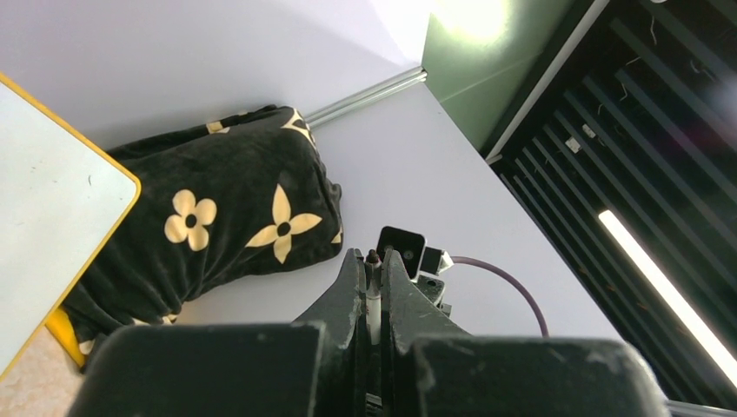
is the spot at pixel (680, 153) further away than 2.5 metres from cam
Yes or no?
No.
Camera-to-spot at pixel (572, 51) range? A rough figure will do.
Roughly 1.9 metres.
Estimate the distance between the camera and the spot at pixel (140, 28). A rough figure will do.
Roughly 0.6 metres.
